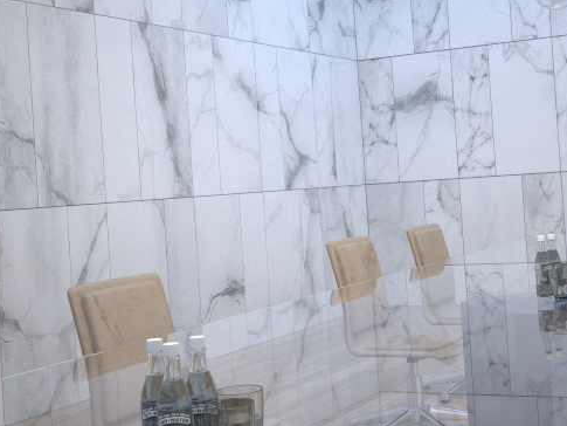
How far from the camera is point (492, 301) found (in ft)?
11.7

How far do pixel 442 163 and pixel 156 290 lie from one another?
21.4 ft

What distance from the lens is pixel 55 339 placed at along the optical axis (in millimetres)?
6482

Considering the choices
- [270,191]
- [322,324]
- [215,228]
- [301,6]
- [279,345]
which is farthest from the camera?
[301,6]

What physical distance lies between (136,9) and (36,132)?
1.37m

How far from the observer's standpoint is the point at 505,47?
9597 mm

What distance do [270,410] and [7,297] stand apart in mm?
4356

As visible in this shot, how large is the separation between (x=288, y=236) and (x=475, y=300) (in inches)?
213

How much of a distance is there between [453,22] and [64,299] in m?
5.02

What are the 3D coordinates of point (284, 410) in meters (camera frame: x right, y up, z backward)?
(0.00, -0.39, -2.08)

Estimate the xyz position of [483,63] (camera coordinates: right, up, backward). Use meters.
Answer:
(1.90, 1.42, -9.71)

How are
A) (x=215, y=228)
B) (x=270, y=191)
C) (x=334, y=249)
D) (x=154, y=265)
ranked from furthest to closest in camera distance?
(x=270, y=191) > (x=215, y=228) > (x=154, y=265) > (x=334, y=249)

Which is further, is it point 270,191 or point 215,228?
point 270,191

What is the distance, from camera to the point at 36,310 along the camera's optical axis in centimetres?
635

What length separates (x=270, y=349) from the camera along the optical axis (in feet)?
9.42

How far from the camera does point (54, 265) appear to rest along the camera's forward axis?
6496mm

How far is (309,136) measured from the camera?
942cm

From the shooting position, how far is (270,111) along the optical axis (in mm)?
8840

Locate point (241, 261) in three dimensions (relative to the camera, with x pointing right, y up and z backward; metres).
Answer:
(-0.33, -0.38, -8.34)

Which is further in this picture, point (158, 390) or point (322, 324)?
point (322, 324)

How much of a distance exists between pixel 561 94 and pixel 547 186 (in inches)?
34.0

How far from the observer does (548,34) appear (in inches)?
369

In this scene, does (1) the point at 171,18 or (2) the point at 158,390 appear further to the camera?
(1) the point at 171,18
